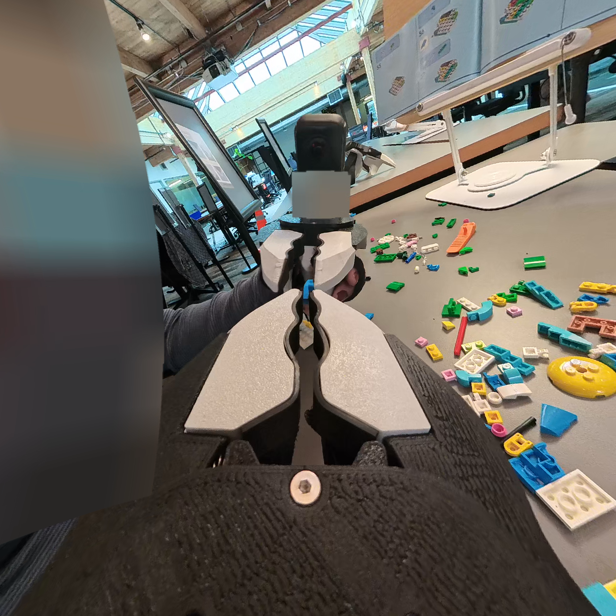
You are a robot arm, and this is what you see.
The surface at (x=525, y=87) and the surface at (x=218, y=389): distance? Answer in a sentence.

Measured in 3D, the distance from the surface at (x=525, y=87) to the surface at (x=218, y=389) is 480.8 cm.

The surface at (x=265, y=345) and the surface at (x=190, y=21): distance? Answer in a sentence.

Measured in 3D, the distance from the surface at (x=265, y=345) to the surface at (x=190, y=21) is 615.8 cm.

The surface at (x=615, y=399) and the surface at (x=194, y=36): distance? Answer in a sentence.

Measured in 3D, the distance from the surface at (x=615, y=399) to the surface at (x=194, y=36) is 664.4 cm.

How far into the scene is the surface at (x=265, y=345), counting from the camera? Answer in a sentence.

The distance from the camera to the surface at (x=265, y=345) is 8.8 cm.

depth from camera for the surface at (x=495, y=421)
Answer in a sentence.

The surface at (x=495, y=421) lies at roughly 16.0 cm from the camera.

When you look at this picture and think about how far things are from the camera, which would you say is nearer, the surface at (x=194, y=36) or the surface at (x=525, y=87)? Answer in a sentence.

Comparing how far the surface at (x=194, y=36) and the surface at (x=525, y=87) are from the camera, the nearer is the surface at (x=525, y=87).

Distance of the surface at (x=615, y=399) from the lens? Answer in a sentence.

The surface at (x=615, y=399) appears at a camera distance of 14.9 cm.

please estimate depth for the surface at (x=218, y=389)
Answer in a sentence.

The distance between the camera and the surface at (x=218, y=389) comes out to 7.3 cm.

